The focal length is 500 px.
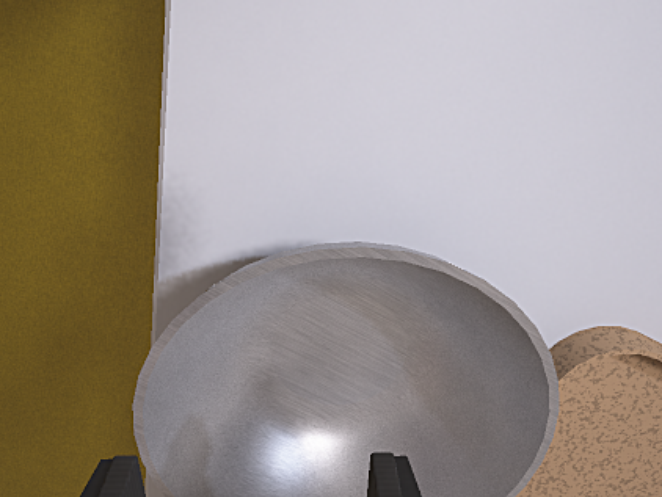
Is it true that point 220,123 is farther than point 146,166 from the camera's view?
No

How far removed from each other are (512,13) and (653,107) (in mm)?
58

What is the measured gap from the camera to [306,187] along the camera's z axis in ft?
0.56

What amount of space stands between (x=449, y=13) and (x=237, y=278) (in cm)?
9.9

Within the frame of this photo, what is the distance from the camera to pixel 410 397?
207 mm

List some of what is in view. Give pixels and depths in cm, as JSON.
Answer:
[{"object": "tray", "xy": [620, 452], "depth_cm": 23.1}, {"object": "bowl", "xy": [342, 391], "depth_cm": 20.6}]

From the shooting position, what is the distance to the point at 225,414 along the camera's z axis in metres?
0.19

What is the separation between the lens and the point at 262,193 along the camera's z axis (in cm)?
17.1

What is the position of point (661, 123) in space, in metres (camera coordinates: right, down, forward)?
(0.108, -0.041, 0.167)

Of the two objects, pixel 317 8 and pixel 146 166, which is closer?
pixel 317 8

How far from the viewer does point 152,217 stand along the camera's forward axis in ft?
3.51

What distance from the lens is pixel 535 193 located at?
0.18 meters

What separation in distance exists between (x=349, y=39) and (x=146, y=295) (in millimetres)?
1107

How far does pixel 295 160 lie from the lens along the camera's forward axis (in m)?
0.17

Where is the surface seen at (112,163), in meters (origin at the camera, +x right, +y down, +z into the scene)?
(-0.449, -0.173, 1.014)

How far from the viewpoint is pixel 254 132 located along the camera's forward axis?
0.530 feet

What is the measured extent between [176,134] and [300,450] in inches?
5.30
